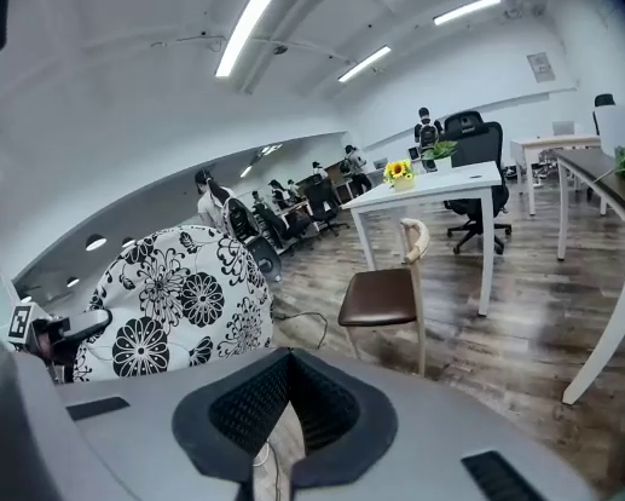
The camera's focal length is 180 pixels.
The spot at (224, 349) sits 0.25m from the camera.
Of the spot at (403, 182) and the spot at (310, 337), the one with the larger depth is the spot at (310, 337).
Given the spot at (365, 316) and the spot at (307, 96), the farther one from the lens is the spot at (307, 96).
The spot at (307, 230) is at a depth of 3.92m.
The estimated depth of the spot at (375, 115) from the camera is 4.08m.
The distance of the spot at (307, 230) from the spot at (310, 337) is about 2.85m.
Taking depth into account, the spot at (365, 316) and the spot at (224, 349) are 0.60m apart.
